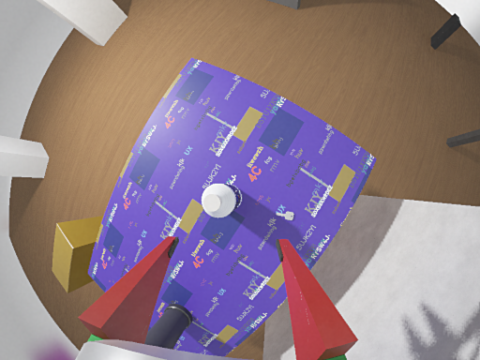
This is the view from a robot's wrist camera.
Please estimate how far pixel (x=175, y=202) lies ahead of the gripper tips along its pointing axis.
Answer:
Approx. 32.8 cm.
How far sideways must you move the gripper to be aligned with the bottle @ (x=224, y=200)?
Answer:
Left by 2.2 cm.
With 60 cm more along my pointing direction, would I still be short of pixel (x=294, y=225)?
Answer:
Nope.
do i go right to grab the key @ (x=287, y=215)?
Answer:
Yep.
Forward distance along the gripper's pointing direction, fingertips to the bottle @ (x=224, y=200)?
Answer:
Approx. 20.8 cm.
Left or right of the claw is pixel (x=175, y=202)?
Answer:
Left.
